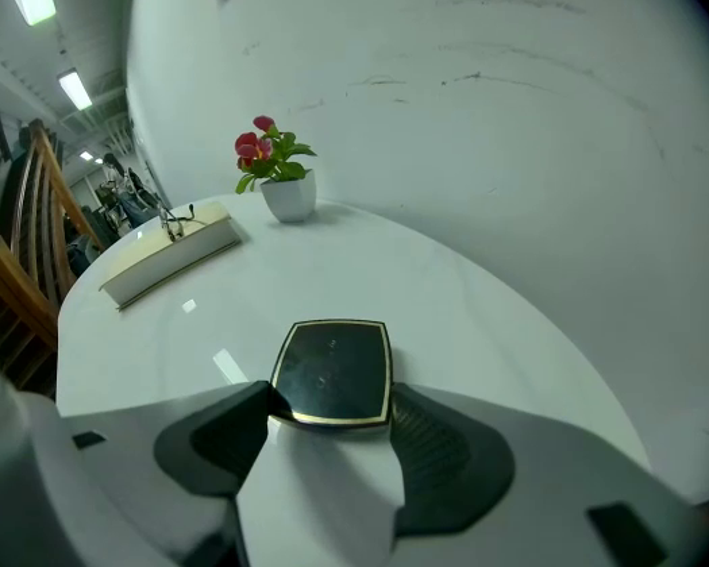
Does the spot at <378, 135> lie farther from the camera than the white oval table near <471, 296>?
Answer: Yep.
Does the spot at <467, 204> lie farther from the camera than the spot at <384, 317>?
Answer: Yep.
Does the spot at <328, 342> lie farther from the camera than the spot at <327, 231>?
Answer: Nope.
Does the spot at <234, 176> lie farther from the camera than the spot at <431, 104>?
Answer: Yep.
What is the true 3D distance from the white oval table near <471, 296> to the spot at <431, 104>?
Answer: 20.7 cm.
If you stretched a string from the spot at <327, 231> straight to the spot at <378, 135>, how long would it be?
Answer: 14.9 cm.
